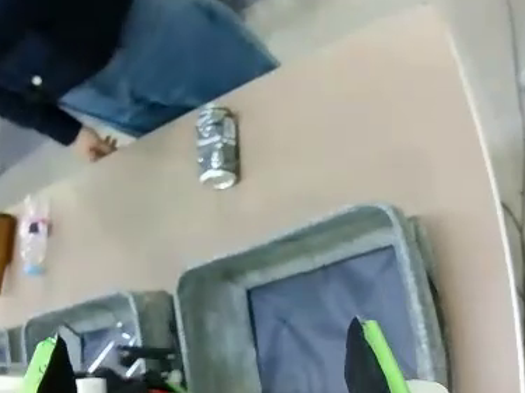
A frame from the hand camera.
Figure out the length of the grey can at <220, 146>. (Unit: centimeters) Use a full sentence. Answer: The longest measurement of the grey can at <220, 146> is around 12.1 centimeters.
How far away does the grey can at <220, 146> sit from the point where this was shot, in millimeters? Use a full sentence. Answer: In camera coordinates, the grey can at <220, 146> has a depth of 713 millimeters.
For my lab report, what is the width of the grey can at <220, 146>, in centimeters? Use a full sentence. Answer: The width across the grey can at <220, 146> works out to 6.1 centimeters.
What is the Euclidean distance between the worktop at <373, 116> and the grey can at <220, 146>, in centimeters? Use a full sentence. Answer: The segment joining the worktop at <373, 116> and the grey can at <220, 146> has a length of 21.8 centimeters.
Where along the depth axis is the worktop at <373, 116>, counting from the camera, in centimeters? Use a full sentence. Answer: The camera is separated from the worktop at <373, 116> by 59.7 centimeters.
